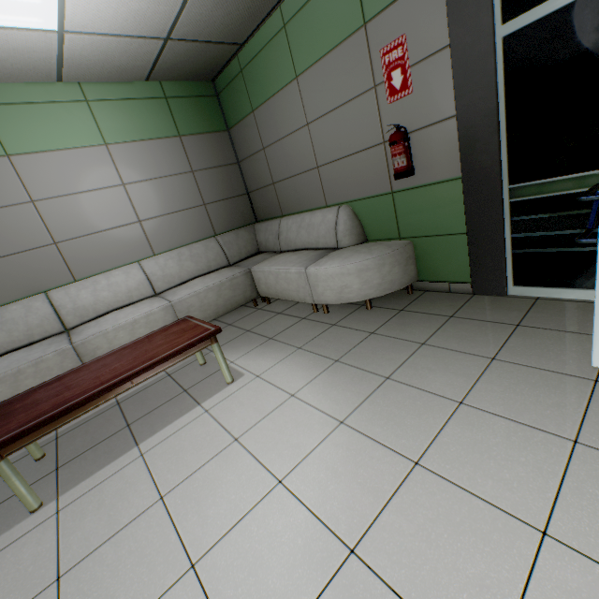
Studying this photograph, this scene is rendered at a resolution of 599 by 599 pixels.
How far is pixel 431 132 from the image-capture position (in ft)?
8.81

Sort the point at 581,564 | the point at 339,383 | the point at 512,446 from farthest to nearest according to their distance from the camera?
the point at 339,383, the point at 512,446, the point at 581,564

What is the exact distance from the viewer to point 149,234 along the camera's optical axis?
14.0 ft

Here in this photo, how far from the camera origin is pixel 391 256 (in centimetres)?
308

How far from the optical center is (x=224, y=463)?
1812 mm

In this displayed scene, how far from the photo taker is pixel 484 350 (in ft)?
6.99

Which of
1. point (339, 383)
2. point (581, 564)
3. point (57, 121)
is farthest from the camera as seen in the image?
point (57, 121)

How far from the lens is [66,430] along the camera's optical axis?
2670 mm

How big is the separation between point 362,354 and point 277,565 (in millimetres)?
1559

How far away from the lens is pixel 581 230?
88.0 inches

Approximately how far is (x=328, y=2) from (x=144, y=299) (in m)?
3.90

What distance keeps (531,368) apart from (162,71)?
16.8 ft

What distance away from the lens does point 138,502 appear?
1.72 metres

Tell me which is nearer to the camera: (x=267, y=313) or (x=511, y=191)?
(x=511, y=191)

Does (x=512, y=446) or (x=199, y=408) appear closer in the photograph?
(x=512, y=446)

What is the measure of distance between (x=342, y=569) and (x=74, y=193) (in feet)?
14.9

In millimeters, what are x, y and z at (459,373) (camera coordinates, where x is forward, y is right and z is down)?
(1981, 1056, 492)

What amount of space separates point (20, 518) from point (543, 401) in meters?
3.15

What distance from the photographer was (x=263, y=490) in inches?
61.7

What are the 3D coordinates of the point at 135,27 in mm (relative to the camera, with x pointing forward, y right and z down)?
(2961, -1624, -2688)

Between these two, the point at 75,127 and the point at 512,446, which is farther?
the point at 75,127

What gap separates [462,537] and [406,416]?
2.18ft

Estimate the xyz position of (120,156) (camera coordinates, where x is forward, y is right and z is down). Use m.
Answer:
(3.96, -2.37, -1.89)
